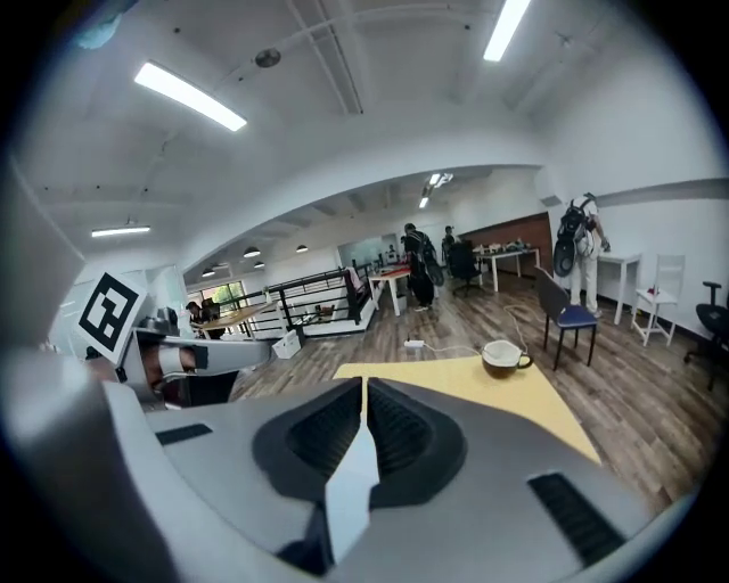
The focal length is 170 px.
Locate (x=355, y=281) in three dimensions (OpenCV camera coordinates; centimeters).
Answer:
(-17.5, -17.9, 283.3)

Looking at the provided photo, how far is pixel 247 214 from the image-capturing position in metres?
2.679

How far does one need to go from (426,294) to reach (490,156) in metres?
2.537

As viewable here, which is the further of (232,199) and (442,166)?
(232,199)

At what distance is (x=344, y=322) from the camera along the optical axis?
307.2 cm

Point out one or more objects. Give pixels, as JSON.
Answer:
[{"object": "folder", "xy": [351, 486]}]

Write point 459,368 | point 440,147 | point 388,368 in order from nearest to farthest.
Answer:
point 459,368
point 388,368
point 440,147

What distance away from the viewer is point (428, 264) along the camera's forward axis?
9.480 ft

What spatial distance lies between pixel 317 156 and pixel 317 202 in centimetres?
76.8

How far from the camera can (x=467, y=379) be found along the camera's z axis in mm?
398

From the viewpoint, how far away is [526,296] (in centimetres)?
242.6

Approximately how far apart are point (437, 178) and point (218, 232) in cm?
545.6

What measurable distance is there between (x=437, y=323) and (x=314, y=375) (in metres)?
1.824

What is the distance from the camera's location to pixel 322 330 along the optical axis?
2949 millimetres

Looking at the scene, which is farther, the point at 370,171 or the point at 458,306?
the point at 458,306

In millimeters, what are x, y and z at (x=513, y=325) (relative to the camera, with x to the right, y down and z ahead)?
(1869, 414, 1781)

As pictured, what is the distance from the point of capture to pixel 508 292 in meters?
2.856

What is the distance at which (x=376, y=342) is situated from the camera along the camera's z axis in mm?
2327
